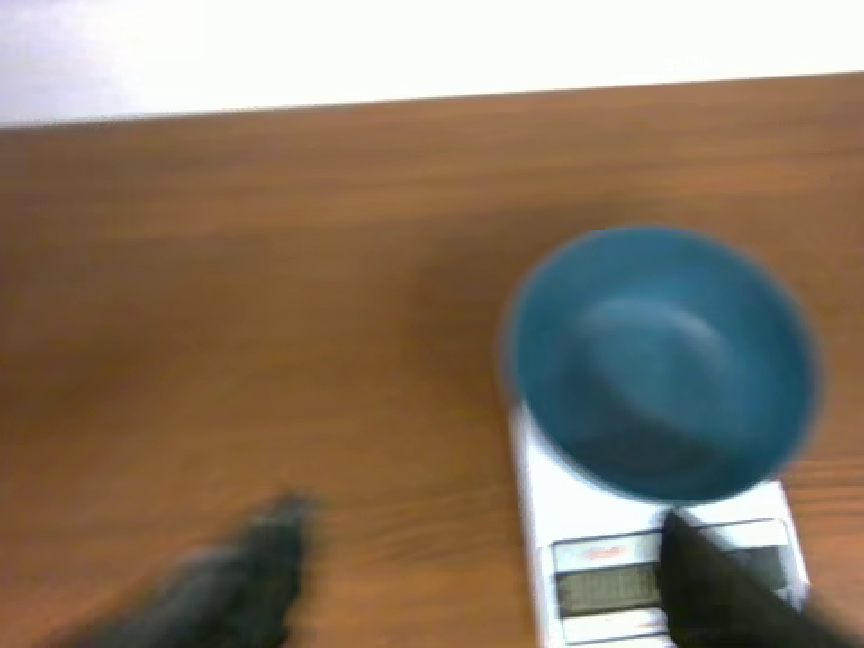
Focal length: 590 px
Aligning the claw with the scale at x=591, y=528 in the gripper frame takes 6.0 cm right and 19.1 cm down.
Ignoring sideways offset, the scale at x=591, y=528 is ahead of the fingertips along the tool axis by 18.9 cm.
